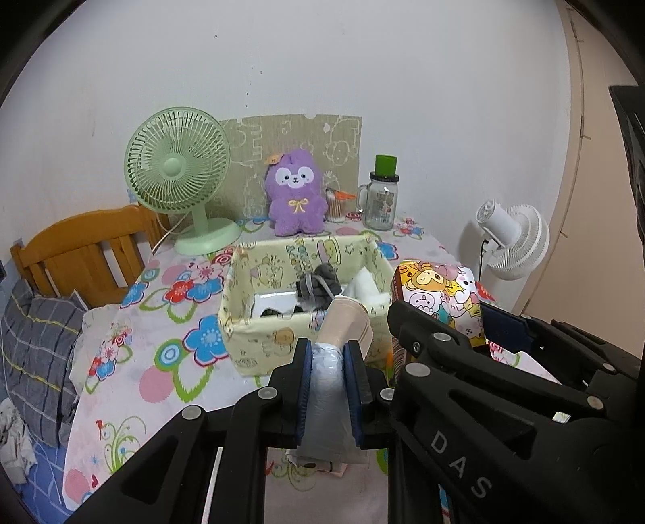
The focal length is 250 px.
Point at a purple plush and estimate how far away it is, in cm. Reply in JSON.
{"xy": [294, 182], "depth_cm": 53.9}
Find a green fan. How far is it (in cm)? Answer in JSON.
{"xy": [177, 157], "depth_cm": 33.9}
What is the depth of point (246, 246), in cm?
32.8
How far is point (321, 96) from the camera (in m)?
0.508
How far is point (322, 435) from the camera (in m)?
0.086
